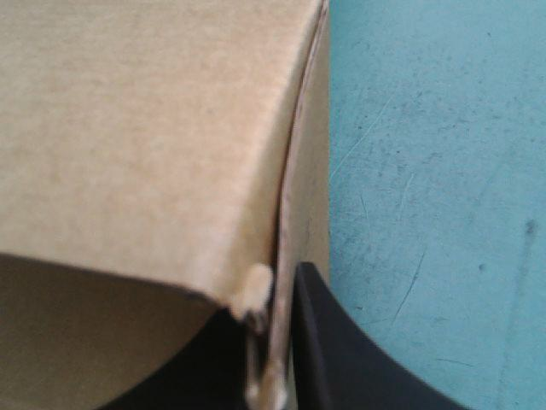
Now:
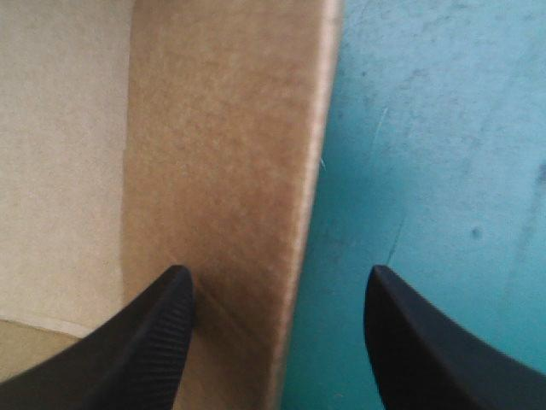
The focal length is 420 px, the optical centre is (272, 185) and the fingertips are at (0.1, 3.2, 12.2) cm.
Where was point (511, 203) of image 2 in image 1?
[508, 248]
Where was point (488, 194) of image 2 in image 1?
[489, 239]
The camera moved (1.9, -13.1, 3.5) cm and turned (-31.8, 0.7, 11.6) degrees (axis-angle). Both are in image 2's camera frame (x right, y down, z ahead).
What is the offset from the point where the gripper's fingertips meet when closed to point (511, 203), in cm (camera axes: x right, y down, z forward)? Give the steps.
In image 1: (508, 248)
Lens distortion: small
With the camera's turn undone = (508, 248) rotated by (31.8, -0.7, -11.6) degrees = (510, -50)
Shift in y = -50 - 203 = -253 px
Pixels from centre = -50 - 185 = -235 px
Depth = (focal length · move down - pixels from centre · move ahead) / shift = (420 · (-13.1) - (-235) · 3.5) / (-253) = (-5502 - (-822.5)) / (-253) = -4679.5 / (-253) = 18.5 cm
Right of the camera = (x - centre x) · depth / focal length = (511 - 272) · 18.5 / 420 = 10.5 cm
Down from the camera = (y - centre y) · depth / focal length = (203 - 185) · 18.5 / 420 = 0.8 cm
Offset = (right, down, depth) - fingertips = (10.5, 0.8, 18.5) - (0.1, 3.2, 12.2) = (10.4, -2.4, 6.3) cm
Between the fingers? no
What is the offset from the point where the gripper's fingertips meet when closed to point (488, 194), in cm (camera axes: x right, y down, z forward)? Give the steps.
In image 1: (489, 239)
Lens distortion: small
With the camera's turn undone = (489, 239) rotated by (31.8, -0.7, -11.6) degrees = (490, -57)
Shift in y = -57 - 194 = -251 px
Pixels from centre = -57 - 185 = -242 px
Depth = (focal length · move down - pixels from centre · move ahead) / shift = (420 · (-13.1) - (-242) · 3.5) / (-251) = (-5502 - (-847)) / (-251) = -4655 / (-251) = 18.5 cm
Right of the camera = (x - centre x) · depth / focal length = (488 - 272) · 18.5 / 420 = 9.5 cm
Down from the camera = (y - centre y) · depth / focal length = (194 - 185) · 18.5 / 420 = 0.4 cm
Offset = (right, down, depth) - fingertips = (9.5, 0.4, 18.5) - (0.1, 3.2, 12.2) = (9.4, -2.8, 6.3) cm
Between the fingers? no
